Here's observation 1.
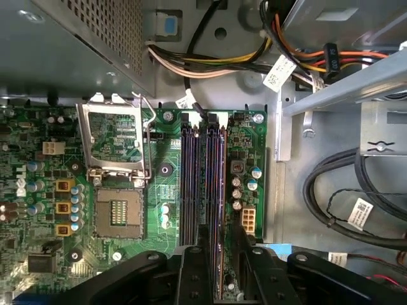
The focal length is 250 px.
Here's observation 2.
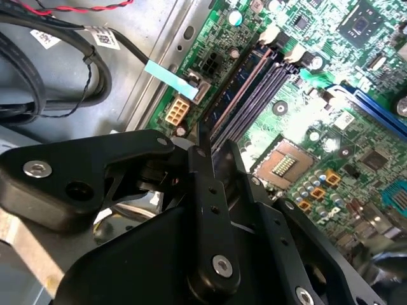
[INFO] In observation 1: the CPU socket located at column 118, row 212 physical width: 39 millimetres
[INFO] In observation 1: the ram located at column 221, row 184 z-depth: 190 millimetres
